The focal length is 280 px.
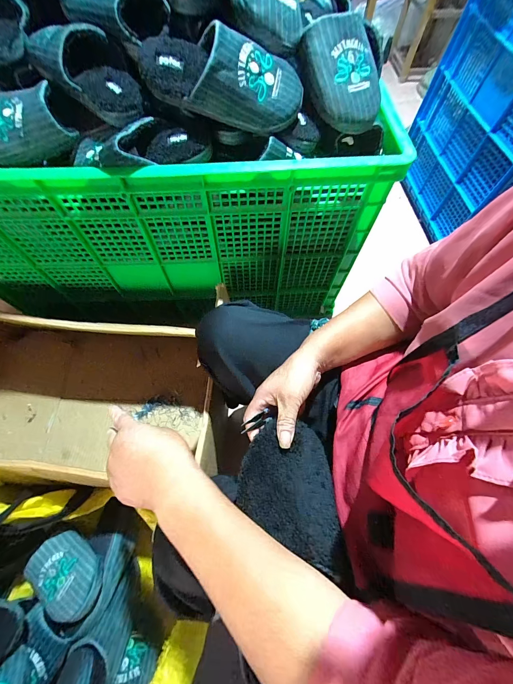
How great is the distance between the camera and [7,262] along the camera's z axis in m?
0.650

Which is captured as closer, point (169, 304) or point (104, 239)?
point (104, 239)

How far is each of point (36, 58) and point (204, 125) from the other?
0.279 m

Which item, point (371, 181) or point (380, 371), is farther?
point (371, 181)

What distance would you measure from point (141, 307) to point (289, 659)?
812 millimetres

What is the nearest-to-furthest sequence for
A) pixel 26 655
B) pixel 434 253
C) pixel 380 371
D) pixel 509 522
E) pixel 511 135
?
pixel 509 522
pixel 434 253
pixel 380 371
pixel 26 655
pixel 511 135

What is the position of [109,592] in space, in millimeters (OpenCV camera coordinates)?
(-296, 505, 565)

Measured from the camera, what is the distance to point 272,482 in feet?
1.093

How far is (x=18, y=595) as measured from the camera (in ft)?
2.008

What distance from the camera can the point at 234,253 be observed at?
673mm

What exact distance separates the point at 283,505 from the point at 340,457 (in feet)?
0.295

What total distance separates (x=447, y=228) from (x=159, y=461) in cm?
121.0

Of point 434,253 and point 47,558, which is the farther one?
point 47,558

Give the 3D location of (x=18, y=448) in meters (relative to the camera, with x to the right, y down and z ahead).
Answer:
(-0.650, 0.291, 0.765)

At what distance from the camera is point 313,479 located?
1.105 feet

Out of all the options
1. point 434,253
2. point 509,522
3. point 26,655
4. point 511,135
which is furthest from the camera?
point 511,135

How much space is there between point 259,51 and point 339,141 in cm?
21.2

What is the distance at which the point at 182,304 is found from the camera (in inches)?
32.80

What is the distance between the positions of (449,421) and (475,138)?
3.537ft

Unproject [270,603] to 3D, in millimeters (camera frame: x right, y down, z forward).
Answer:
(10, 192, 206)

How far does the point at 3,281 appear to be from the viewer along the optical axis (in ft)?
2.319

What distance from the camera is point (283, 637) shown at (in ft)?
0.633

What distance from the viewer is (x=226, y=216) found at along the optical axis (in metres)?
0.574
